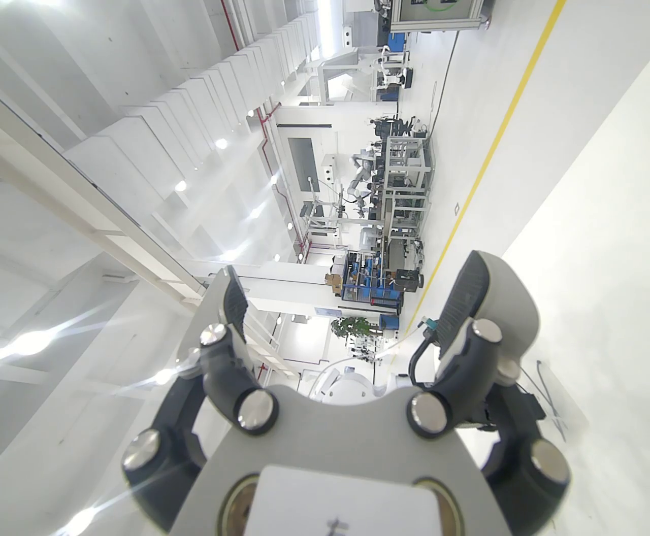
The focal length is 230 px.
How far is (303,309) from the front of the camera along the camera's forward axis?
6.092 metres

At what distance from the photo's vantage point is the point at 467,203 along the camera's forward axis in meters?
2.418

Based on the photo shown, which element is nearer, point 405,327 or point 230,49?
point 405,327

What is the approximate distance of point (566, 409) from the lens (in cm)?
28.9

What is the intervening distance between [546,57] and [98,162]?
17.430ft

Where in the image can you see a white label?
[345,503]

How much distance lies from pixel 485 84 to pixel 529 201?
1.562 meters

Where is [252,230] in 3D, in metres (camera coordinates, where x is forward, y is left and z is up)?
(7.006, 2.858, 0.640)

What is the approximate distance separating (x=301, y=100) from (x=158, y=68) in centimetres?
463.2

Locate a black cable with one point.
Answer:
[418, 355]

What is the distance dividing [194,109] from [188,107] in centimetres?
13.6

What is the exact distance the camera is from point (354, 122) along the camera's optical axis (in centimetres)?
758.8

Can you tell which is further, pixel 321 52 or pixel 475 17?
pixel 321 52

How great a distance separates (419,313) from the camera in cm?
408.2

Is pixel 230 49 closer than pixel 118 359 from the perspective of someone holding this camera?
No

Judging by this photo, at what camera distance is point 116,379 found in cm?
464.6

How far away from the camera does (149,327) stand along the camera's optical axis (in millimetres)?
5149

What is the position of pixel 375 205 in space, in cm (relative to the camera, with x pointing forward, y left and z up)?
(513.4, -69.1, 103.0)

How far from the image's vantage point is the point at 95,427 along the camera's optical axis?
14.255 ft
